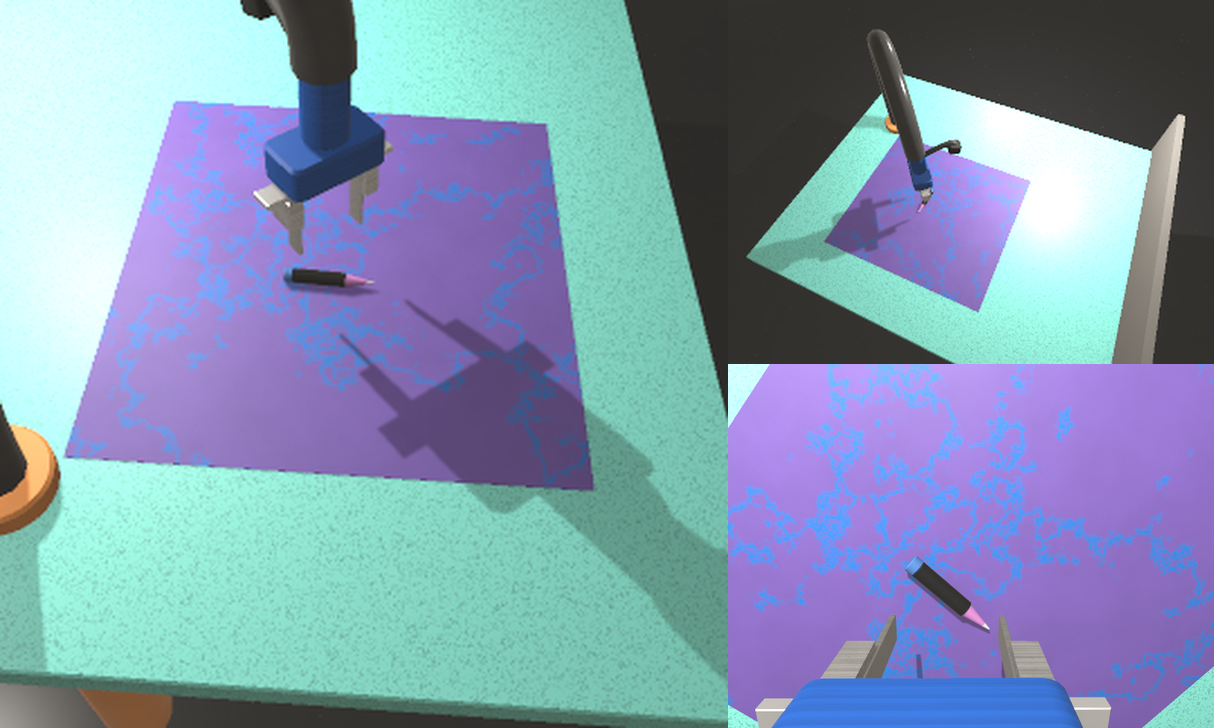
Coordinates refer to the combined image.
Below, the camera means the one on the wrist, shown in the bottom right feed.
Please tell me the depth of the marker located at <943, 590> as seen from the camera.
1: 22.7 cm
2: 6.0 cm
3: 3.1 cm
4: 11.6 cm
1: 22.7 cm
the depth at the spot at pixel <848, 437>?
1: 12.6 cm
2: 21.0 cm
2: 21.0 cm
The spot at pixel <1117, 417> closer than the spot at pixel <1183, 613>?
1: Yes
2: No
1: Yes
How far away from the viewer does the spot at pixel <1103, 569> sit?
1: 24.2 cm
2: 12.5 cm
1: 24.2 cm
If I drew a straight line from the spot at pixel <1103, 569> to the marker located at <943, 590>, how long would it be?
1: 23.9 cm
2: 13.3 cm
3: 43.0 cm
2: 13.3 cm
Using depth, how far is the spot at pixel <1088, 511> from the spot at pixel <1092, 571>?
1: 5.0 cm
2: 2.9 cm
1: 5.0 cm
